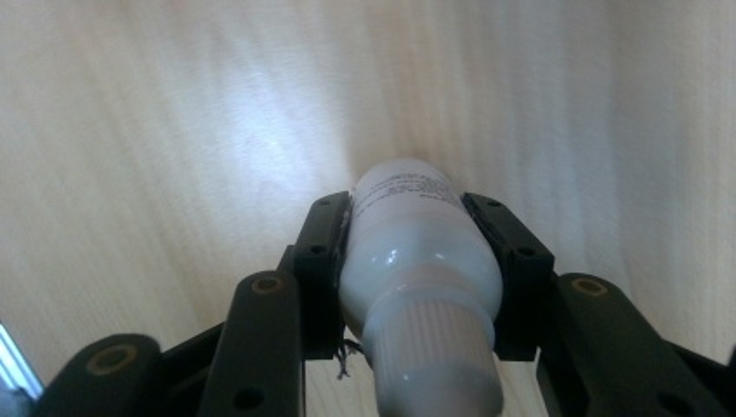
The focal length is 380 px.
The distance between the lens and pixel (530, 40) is 11.0 centimeters.
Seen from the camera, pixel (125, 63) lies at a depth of 11.7 centimeters.
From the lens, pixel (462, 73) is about 11.4 centimeters away.
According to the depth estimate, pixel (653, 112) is 11.5 centimeters from the camera.
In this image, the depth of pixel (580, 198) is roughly 12.5 centimeters.
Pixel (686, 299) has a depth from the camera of 13.6 centimeters.
